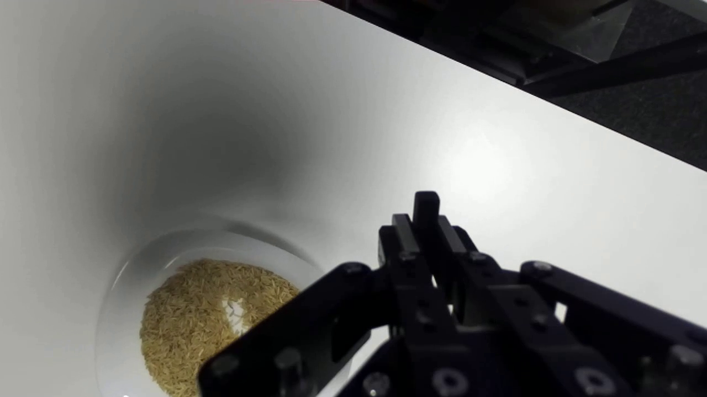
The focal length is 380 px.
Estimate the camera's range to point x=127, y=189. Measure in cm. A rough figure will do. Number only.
34
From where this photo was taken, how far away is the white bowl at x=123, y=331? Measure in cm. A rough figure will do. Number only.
33
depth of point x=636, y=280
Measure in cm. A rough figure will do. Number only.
37
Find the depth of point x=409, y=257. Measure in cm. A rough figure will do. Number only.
12
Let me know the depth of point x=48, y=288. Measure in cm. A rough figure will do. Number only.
35
